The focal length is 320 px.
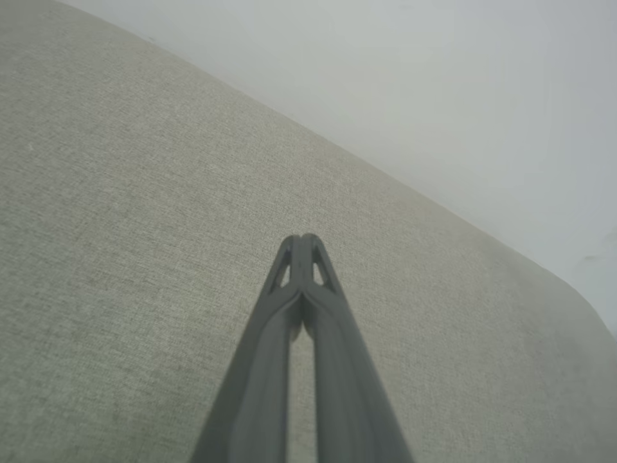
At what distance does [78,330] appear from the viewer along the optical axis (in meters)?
0.160

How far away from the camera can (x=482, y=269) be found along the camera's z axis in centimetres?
41.7

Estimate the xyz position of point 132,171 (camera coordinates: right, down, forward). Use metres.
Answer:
(-0.130, -0.045, 0.234)

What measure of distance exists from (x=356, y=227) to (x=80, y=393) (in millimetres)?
251

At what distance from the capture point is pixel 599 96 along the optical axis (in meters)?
0.525

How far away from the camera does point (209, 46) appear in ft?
1.779

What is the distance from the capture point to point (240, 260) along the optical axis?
23.1 centimetres

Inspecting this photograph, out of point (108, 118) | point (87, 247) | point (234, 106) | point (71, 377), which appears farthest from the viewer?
point (234, 106)

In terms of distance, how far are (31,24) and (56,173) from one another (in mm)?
226

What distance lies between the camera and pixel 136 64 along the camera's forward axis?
0.335 metres

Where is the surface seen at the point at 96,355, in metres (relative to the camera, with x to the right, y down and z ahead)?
(-0.105, 0.062, 0.158)

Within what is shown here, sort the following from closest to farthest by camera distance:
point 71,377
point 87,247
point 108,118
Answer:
point 71,377 → point 87,247 → point 108,118

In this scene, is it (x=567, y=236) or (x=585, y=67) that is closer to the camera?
(x=585, y=67)

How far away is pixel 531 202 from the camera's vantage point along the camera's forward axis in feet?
2.265

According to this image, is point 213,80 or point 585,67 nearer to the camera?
point 213,80

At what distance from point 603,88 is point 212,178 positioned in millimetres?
686

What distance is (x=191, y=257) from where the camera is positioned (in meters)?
0.214

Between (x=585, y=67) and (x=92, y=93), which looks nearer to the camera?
(x=92, y=93)

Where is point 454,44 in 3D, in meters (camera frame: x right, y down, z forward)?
(0.241, -0.311, 0.498)

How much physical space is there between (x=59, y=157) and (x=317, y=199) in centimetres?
21.2

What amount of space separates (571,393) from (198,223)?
0.435m

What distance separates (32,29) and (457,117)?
623mm

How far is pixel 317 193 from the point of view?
1.094ft
